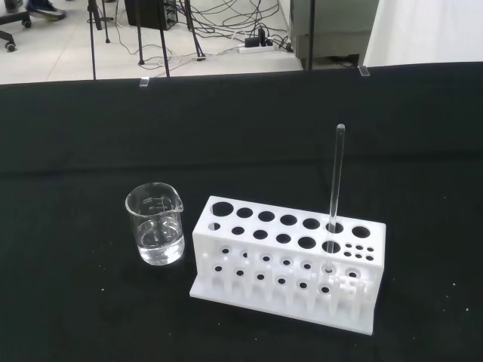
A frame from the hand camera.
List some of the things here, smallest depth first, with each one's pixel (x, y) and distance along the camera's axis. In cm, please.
- white test tube rack: [259, 257]; 56.0 cm
- glass beaker: [155, 209]; 64.5 cm
- grey metal cabinet: [343, 27]; 234.3 cm
- white power strip: [242, 50]; 279.9 cm
- office chair: [23, 16]; 314.4 cm

